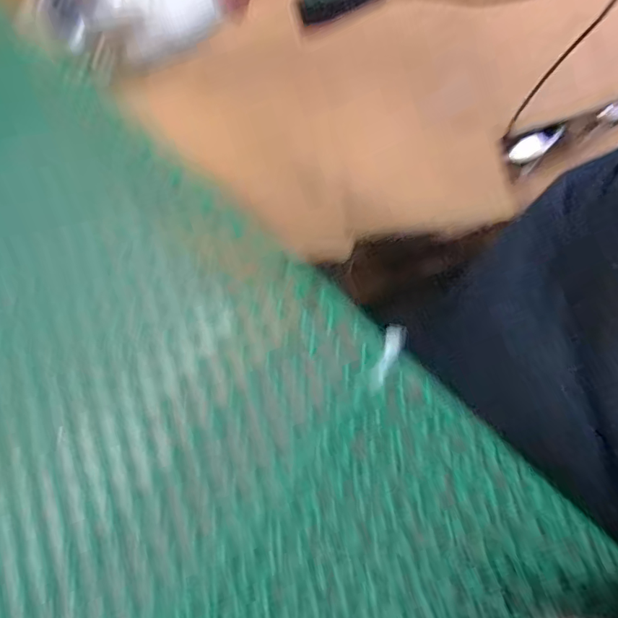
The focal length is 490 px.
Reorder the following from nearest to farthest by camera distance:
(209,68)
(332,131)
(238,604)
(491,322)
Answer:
1. (238,604)
2. (491,322)
3. (209,68)
4. (332,131)

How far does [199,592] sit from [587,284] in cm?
33.4

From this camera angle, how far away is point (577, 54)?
1.755 ft

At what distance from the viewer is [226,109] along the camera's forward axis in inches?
26.51

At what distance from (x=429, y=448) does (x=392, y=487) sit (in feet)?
0.075

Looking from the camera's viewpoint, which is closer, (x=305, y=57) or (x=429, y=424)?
(x=429, y=424)

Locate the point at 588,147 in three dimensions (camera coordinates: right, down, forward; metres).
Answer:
(0.389, -0.225, 0.686)

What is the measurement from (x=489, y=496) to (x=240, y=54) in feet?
2.005

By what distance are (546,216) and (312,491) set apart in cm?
33.7

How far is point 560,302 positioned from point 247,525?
11.52 inches

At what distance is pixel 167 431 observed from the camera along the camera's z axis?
0.216 metres

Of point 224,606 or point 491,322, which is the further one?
point 491,322

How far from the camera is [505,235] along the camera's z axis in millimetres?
444

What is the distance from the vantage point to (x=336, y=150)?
0.750m

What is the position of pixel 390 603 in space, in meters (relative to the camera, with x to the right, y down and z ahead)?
(0.033, 0.118, 0.198)

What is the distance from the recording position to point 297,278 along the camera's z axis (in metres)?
0.228

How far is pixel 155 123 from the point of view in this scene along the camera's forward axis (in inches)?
25.13

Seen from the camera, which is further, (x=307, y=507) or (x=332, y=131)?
(x=332, y=131)

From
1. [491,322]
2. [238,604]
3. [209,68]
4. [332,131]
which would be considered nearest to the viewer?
[238,604]

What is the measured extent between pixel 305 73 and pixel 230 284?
0.555 meters

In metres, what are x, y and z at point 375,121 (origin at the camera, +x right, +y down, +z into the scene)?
(0.102, -0.285, 0.751)

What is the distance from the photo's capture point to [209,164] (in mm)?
699

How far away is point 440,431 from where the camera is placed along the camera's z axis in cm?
21.4
